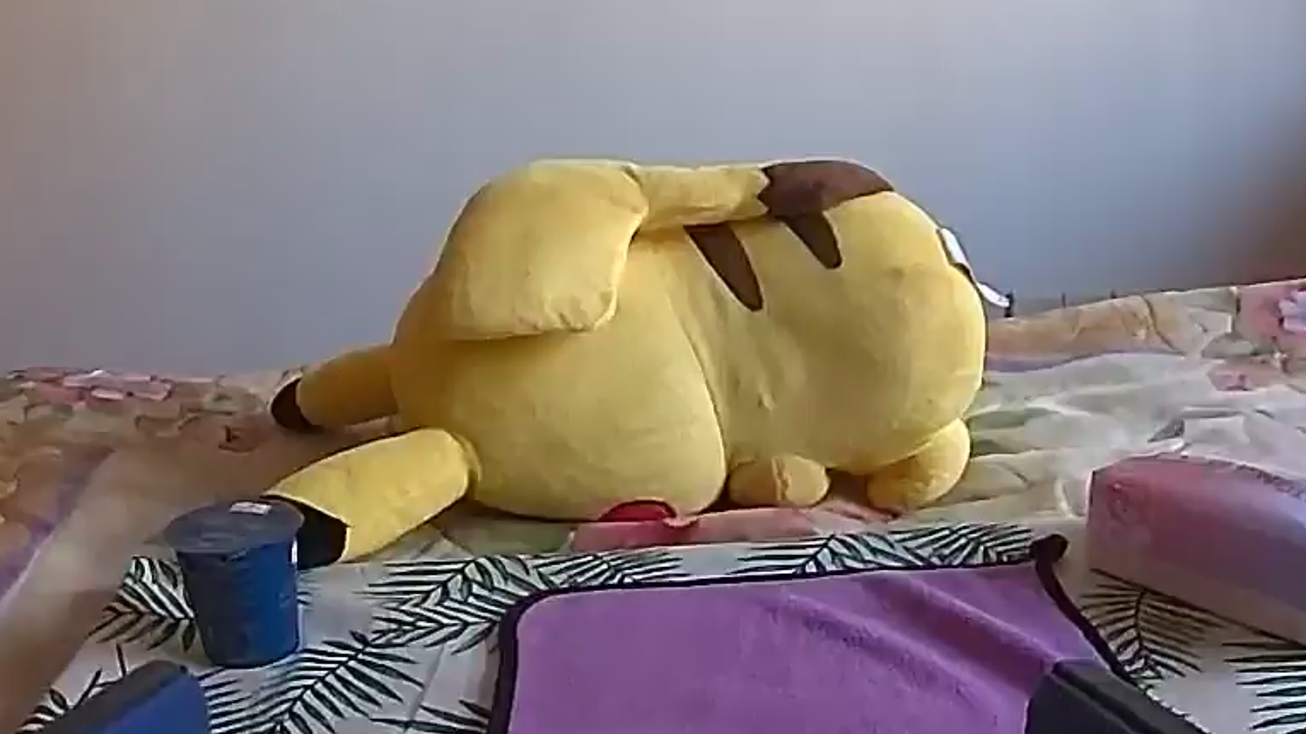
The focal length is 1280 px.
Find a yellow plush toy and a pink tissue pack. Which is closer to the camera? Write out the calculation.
Yellow plush toy: at (610, 332), depth ≈ 76.3 cm
Pink tissue pack: at (1301, 564), depth ≈ 53.2 cm
Depths: 53.2 < 76.3
Closer: pink tissue pack
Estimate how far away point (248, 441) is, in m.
0.937
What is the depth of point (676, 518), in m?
0.781
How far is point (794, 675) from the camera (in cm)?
55.2
